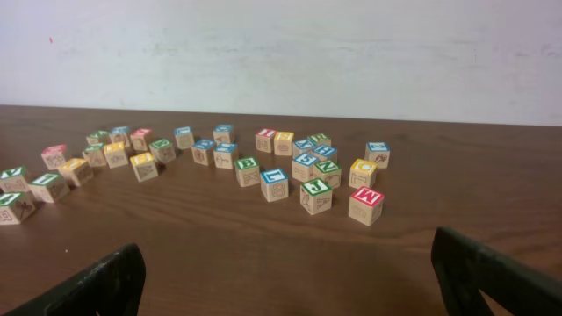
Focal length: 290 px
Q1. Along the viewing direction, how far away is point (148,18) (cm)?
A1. 59 cm

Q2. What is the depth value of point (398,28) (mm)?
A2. 505 mm

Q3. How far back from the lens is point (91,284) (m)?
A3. 0.07 m

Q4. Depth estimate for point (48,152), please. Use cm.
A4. 47 cm

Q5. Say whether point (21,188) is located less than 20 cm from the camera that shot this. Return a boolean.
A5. false

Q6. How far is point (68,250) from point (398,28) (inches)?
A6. 23 in

